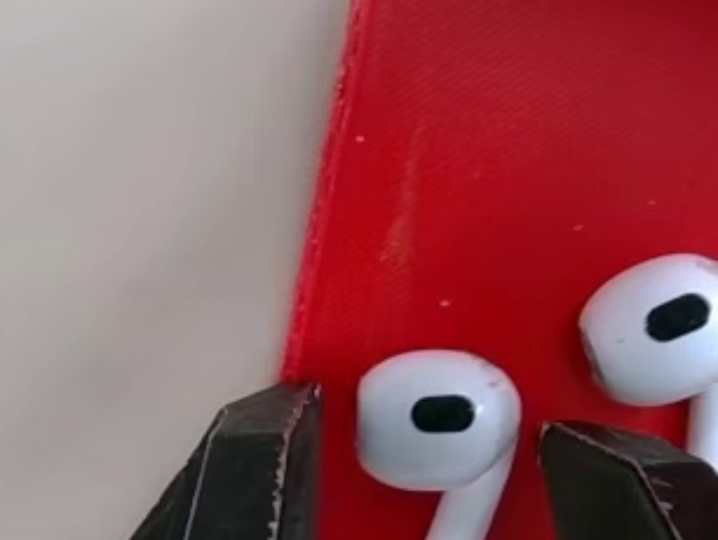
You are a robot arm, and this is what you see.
If I'm looking through this camera, how far away is the red tray at <615, 104>?
A) 20.0 cm B) 10.3 cm C) 38.9 cm D) 5.3 cm
B) 10.3 cm
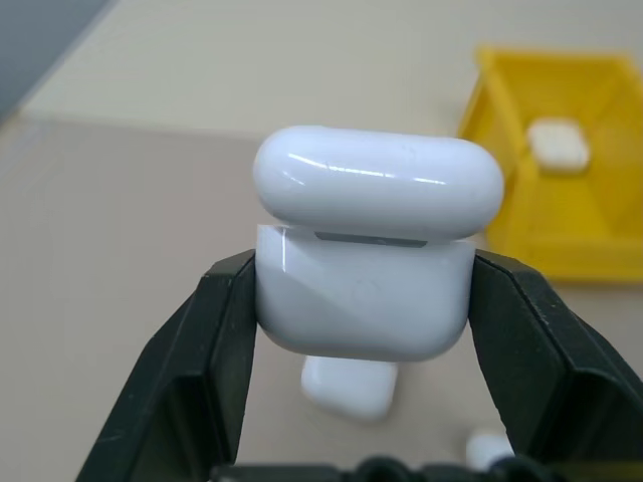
If I'm looking through this camera, how far away is the white case at <366, 261>?
A) 5.3 cm B) 8.6 cm C) 14.2 cm
B) 8.6 cm
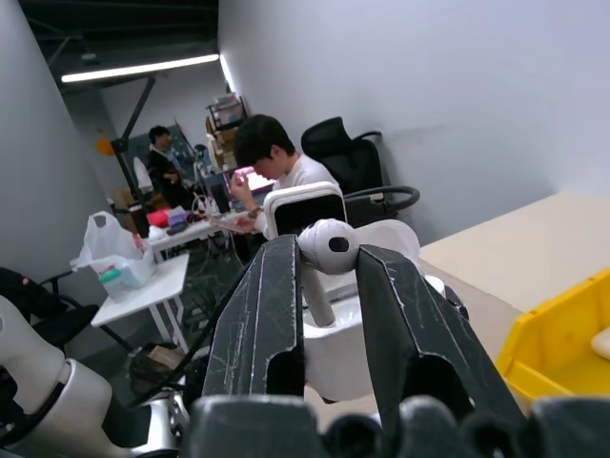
If I'm looking through this camera, how far away is pixel <78, 402>?
A) 7.9 cm B) 17.4 cm C) 11.7 cm D) 25.9 cm
D) 25.9 cm
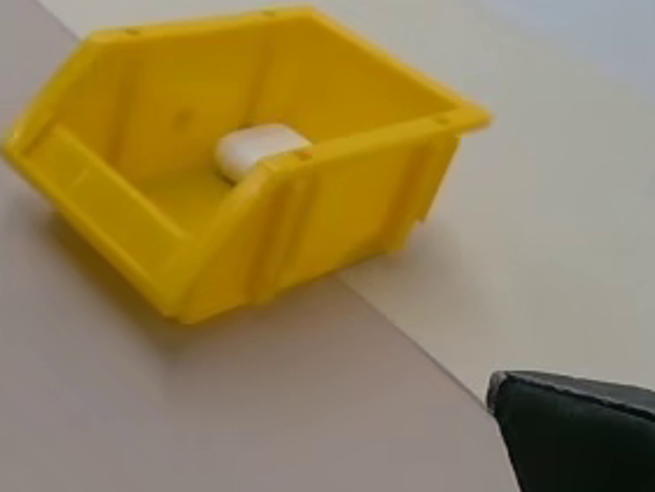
If I'm looking through this camera, how far away is pixel <339, 360>?
A) 36.7 cm B) 22.7 cm C) 59.4 cm
A) 36.7 cm
